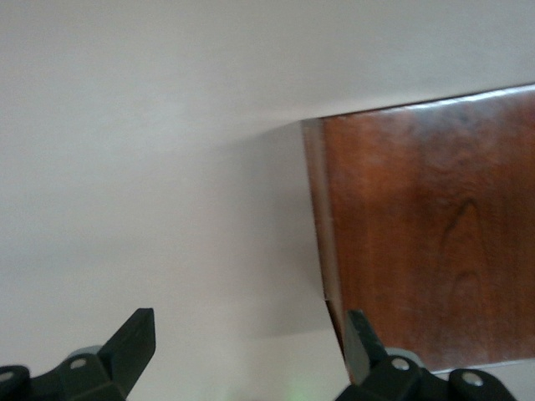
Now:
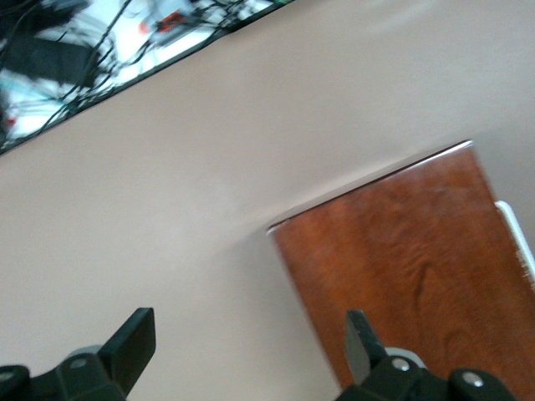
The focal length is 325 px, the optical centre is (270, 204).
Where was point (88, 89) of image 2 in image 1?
out of view
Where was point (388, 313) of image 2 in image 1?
[414, 241]
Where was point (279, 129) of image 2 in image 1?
[325, 24]
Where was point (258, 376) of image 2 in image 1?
[228, 284]
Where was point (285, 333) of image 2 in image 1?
[268, 248]
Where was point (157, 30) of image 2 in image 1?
out of view
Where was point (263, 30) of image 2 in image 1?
out of view
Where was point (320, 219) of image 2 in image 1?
[380, 124]
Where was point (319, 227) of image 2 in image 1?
[376, 133]
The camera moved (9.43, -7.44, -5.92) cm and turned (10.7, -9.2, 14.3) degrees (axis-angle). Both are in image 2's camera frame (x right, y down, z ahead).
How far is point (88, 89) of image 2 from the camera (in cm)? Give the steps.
Match in image 1: out of view, so can't triangulate
Depth: about 63.7 cm
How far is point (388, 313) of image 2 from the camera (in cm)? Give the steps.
Match in image 1: (414, 241)
Lens distortion: small
Corrected for the turn = (414, 241) rotated by (-10.7, 9.2, -14.3) degrees = (501, 261)
Disparity in x = 501 - 388 = 113 px
Pixels from centre = 501 - 270 = 231 px
Depth = (focal length * move right - pixels from centre * move ahead) / disparity = (325 * 9.43 - 231 * (-5.92)) / 113 = (3064.75 - (-1367.52)) / 113 = 4432.27 / 113 = 39.2 cm
